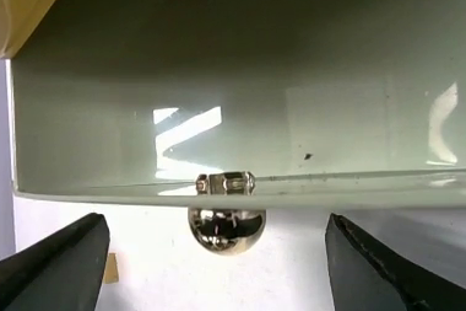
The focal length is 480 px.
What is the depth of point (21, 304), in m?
0.085
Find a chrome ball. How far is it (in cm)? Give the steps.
Pixel: (227, 232)
Opposite edges: (191, 231), (261, 233)
Apparent size = √((261 - 191)² + (233 - 231)²) = 70 px
True size ≈ 2.0 cm
Depth = focal length × true size / apparent size = 480 × 2.0 / 70 = 13.7 cm
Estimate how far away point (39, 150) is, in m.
0.205
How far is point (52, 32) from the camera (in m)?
0.203
